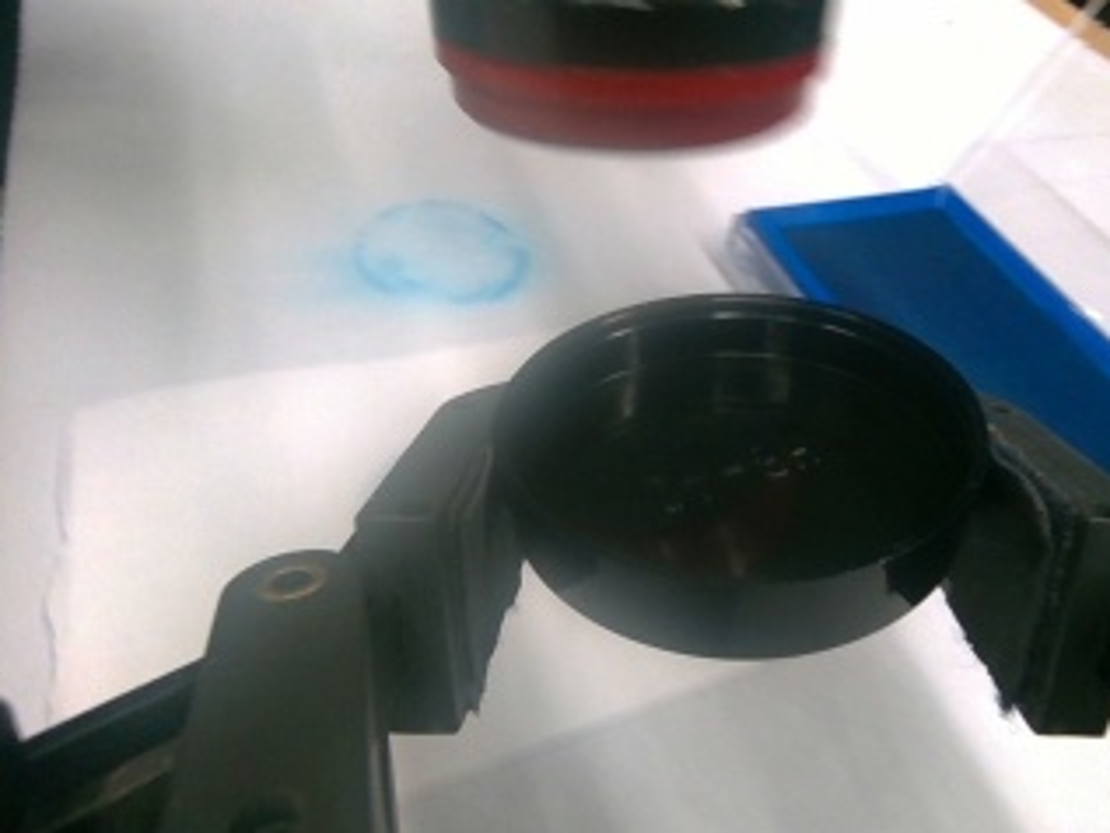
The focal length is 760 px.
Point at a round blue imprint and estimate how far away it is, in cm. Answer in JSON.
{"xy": [435, 253], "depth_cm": 21.8}
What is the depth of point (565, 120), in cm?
8.7
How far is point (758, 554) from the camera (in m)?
0.09
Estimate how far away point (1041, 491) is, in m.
0.08
